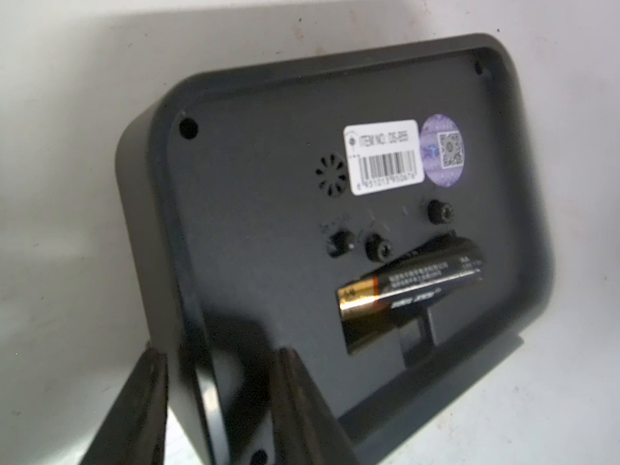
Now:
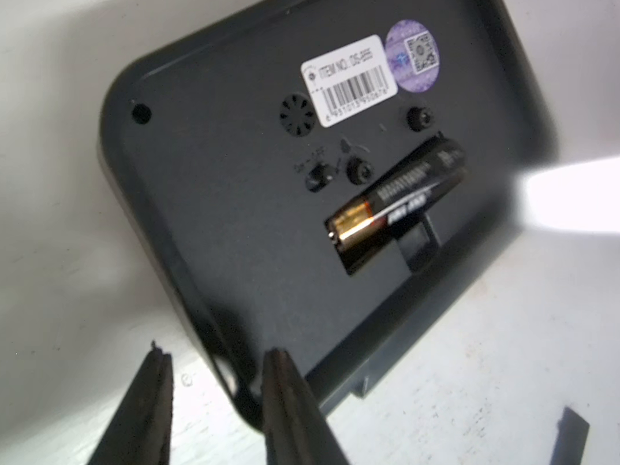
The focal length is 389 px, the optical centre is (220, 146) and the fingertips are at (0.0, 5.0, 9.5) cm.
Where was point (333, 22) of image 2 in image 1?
[380, 96]
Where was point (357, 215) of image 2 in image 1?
[363, 291]
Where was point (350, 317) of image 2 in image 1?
[342, 399]
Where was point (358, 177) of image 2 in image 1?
[377, 254]
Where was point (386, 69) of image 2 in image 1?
[417, 155]
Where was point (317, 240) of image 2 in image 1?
[326, 308]
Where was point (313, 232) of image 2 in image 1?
[323, 298]
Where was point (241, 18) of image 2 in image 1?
[300, 65]
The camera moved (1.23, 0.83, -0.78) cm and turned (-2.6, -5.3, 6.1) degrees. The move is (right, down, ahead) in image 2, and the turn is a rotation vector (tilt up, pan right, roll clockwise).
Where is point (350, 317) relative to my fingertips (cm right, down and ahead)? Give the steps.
In image 1: (342, 399)
Lens distortion: small
Corrected for the turn = (342, 399) rotated by (2.6, 5.3, -6.1) degrees = (405, 367)
Shift in x = 405 - 350 = 55 px
Pixels from centre = 405 - 220 = 185 px
Depth = (focal length × move right - pixels from centre × move ahead) / shift = (389 × 1.23 - 185 × (-0.78)) / 55 = (478.47 - (-144.3)) / 55 = 622.77 / 55 = 11.3 cm
Right of the camera ≈ 3.8 cm
Down from the camera ≈ 4.6 cm
Offset = (right, down, depth) - fingertips = (3.8, 4.6, 11.3) - (0.0, 5.0, 9.5) = (3.8, -0.4, 1.8) cm
If I closed now, would that point be between the fingertips? no
